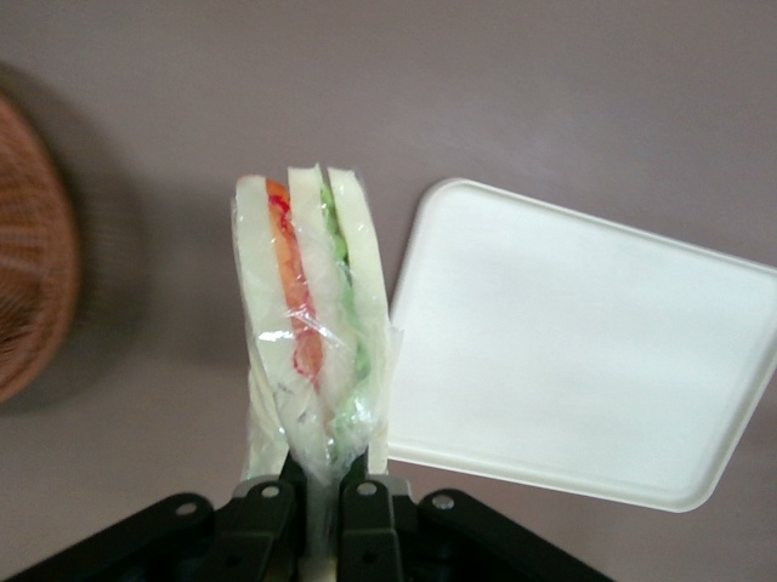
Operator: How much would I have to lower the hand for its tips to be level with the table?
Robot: I'd estimate 25.5 cm.
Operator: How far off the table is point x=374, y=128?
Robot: Its height is 0.0 cm.
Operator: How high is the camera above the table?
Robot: The camera is at 40.1 cm.
